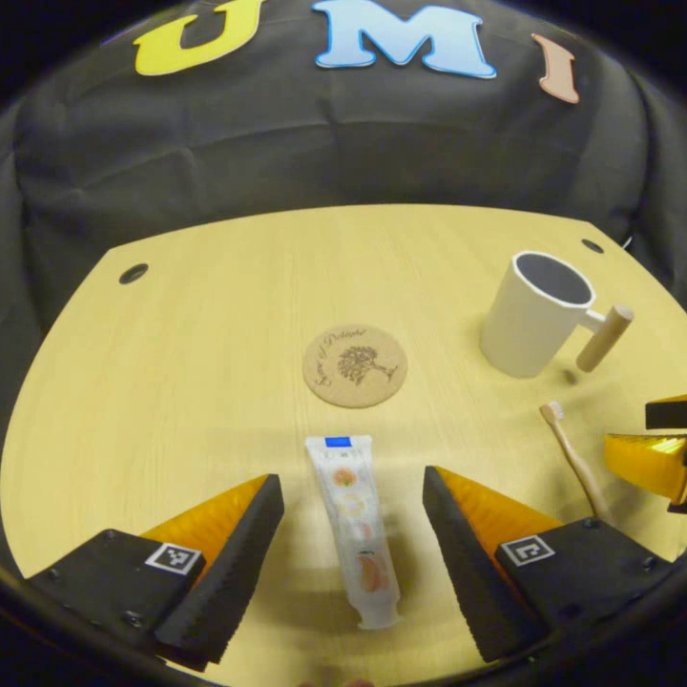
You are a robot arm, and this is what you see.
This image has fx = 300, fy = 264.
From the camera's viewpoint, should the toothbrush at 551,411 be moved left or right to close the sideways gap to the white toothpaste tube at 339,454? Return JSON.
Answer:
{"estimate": "left"}
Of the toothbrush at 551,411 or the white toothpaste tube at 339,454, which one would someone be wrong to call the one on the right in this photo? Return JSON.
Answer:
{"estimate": "the white toothpaste tube"}
